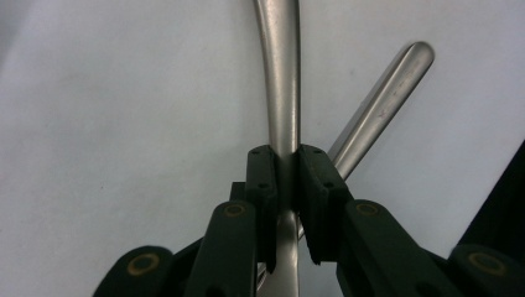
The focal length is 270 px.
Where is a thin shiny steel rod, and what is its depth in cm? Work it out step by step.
Pixel: (405, 72)
Edges: (366, 97), (392, 116)
Size in the image = sqrt((392 - 366)^2 + (116 - 97)^2) = 32 px
Actual size: about 1.4 cm
Distance from the camera = focal length * actual size / size in the image = 270 * 1.4 / 32 = 11.8 cm
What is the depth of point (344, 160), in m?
0.118
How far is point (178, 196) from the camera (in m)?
0.113
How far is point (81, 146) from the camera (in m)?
0.108
